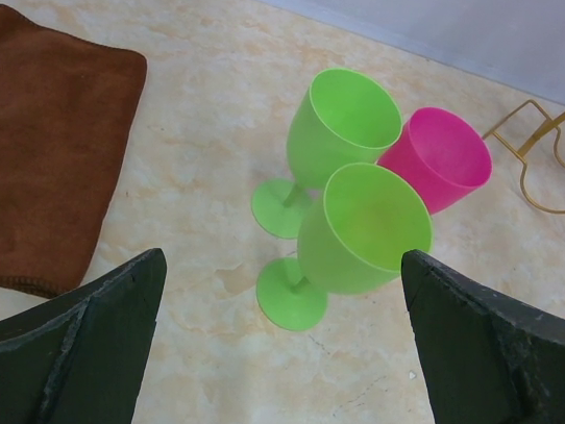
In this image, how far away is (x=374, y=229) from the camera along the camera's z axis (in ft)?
1.08

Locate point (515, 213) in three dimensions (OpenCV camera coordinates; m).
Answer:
(0.340, 0.001, 0.591)

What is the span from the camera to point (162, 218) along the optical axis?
0.40 metres

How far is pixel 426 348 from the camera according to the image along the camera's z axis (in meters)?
0.12

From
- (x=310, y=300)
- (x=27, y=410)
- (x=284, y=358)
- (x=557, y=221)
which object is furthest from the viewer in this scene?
(x=557, y=221)

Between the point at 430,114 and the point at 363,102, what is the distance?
59mm

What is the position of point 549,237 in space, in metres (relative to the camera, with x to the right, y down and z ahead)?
(0.393, 0.037, 0.594)

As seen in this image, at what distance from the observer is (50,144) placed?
0.37m

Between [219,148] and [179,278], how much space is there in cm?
16.1

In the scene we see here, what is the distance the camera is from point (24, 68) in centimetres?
39.9

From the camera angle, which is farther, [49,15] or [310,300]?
[49,15]

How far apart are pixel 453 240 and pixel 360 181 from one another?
0.909 feet

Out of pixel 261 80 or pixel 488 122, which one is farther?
pixel 488 122

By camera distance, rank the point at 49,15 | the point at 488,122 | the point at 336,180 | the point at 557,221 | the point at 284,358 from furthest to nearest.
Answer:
the point at 488,122
the point at 557,221
the point at 49,15
the point at 284,358
the point at 336,180

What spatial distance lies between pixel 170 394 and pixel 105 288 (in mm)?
257

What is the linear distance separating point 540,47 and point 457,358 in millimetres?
845

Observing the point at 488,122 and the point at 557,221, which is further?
the point at 488,122

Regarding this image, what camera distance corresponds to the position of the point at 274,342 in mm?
375

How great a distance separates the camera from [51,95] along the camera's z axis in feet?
1.28

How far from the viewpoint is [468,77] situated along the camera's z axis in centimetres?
73.8

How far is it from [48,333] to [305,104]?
264 mm

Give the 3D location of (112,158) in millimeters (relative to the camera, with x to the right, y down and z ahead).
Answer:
(-165, -51, 391)

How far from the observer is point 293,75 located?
56.8cm
